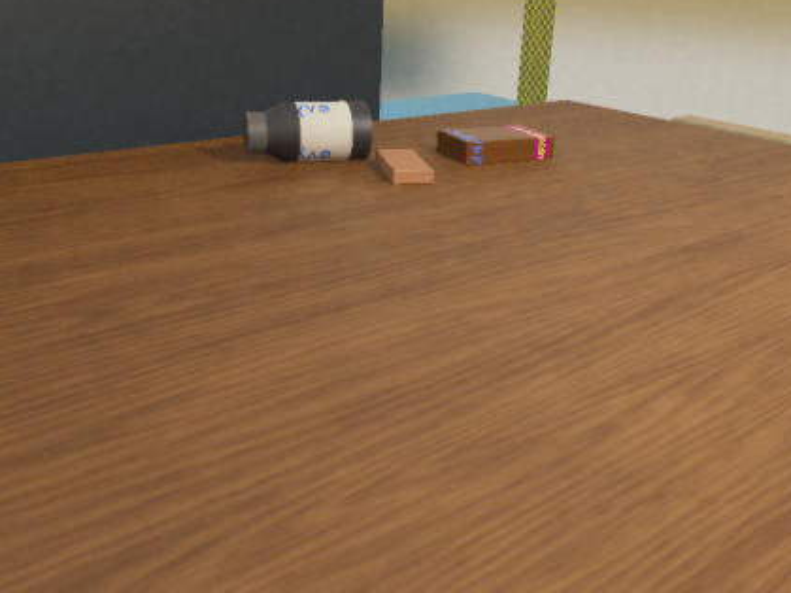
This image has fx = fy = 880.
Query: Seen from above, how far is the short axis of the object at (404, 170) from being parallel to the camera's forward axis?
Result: roughly 78 degrees
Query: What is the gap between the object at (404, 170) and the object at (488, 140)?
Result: roughly 34 millimetres
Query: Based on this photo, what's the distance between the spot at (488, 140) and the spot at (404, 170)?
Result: roughly 96 millimetres
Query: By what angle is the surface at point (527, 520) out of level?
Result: roughly 0 degrees
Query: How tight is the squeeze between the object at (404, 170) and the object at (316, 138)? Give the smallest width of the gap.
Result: roughly 5 millimetres
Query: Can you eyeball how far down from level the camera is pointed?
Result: roughly 22 degrees
